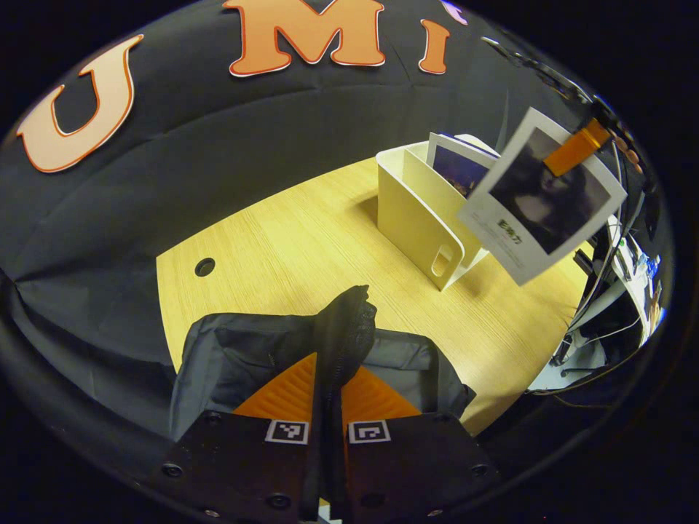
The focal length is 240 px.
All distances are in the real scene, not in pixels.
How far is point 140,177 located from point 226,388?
1.568 ft

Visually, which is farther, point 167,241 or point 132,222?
point 167,241

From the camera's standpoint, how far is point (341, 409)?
3.15 inches

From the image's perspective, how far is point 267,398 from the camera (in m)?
0.082

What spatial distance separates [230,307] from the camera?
41.0 cm

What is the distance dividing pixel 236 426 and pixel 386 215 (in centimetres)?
45.7

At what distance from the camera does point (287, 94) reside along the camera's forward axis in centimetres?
35.4

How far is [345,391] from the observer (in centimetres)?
9.5

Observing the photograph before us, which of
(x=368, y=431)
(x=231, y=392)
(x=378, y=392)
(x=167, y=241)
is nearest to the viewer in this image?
(x=368, y=431)

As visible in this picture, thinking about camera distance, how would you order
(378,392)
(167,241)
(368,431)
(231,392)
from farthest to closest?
(167,241) > (231,392) > (378,392) > (368,431)

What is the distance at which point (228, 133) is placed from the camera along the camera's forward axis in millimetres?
362

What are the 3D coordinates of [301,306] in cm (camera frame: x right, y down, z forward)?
(-8.6, 9.3, 41.2)

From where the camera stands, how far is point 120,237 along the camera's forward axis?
0.358 meters

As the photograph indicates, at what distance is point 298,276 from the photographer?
45.4cm

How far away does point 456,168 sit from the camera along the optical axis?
361 millimetres

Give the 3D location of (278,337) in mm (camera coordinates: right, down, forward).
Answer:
(-102, 126, 314)

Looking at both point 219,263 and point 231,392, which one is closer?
point 231,392

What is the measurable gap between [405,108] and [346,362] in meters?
0.774

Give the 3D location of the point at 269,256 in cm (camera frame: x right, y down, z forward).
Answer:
(-17.5, -1.4, 48.6)

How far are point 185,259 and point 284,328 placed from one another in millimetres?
380

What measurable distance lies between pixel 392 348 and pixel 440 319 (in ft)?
0.472

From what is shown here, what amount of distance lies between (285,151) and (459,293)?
532mm

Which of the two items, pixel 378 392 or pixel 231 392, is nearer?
pixel 378 392
